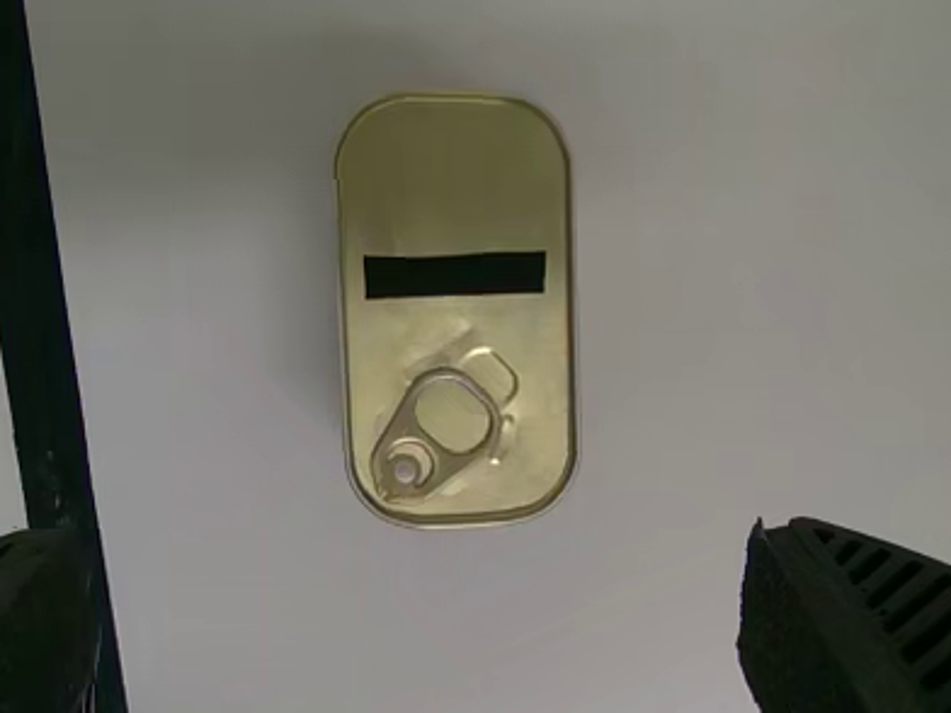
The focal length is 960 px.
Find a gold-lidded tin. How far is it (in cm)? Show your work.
Location: (457, 355)
Edge pixels: (451, 95), (460, 524)
Span in pixels = sqrt((460 - 451)^2 + (524 - 95)^2) = 429 px
True span ≈ 10.0 cm
Distance from the camera = focal length * true span / span in pixels = 960 * 10.0 / 429 = 22.4 cm
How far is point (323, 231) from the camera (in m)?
0.263
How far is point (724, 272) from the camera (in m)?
0.284
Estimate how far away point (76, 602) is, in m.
0.113
